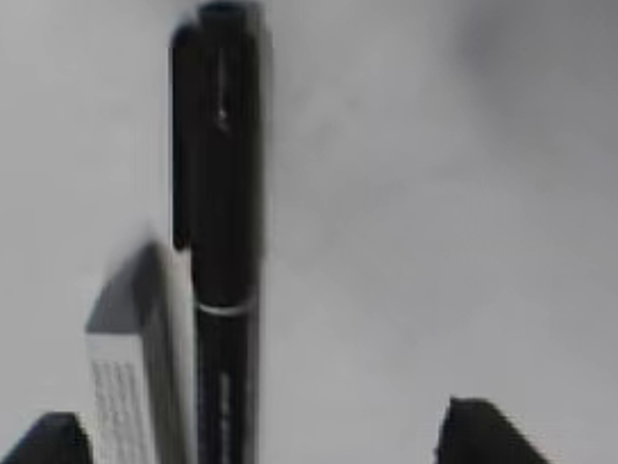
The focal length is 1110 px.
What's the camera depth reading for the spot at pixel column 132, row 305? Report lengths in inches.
7.3 in
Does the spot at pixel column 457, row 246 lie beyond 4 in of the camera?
Yes
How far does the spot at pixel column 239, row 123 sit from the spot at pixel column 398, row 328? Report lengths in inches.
1.9 in
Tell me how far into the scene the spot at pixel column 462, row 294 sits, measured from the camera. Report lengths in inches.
7.4 in
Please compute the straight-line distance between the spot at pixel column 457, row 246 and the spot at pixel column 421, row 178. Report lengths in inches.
0.5 in
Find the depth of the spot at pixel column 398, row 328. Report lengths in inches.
7.6 in
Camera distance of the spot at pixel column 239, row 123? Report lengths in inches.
6.8 in
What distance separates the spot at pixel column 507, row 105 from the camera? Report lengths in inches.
6.8 in
